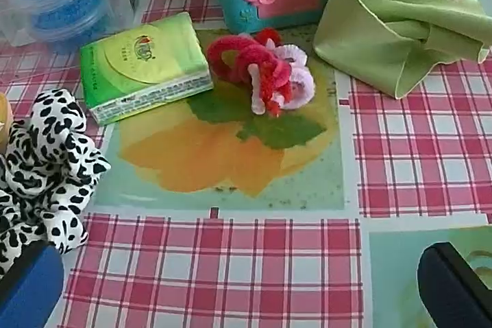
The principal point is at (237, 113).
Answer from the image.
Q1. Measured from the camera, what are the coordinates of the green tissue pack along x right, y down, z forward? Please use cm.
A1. (-4.5, -2.9, 20.4)

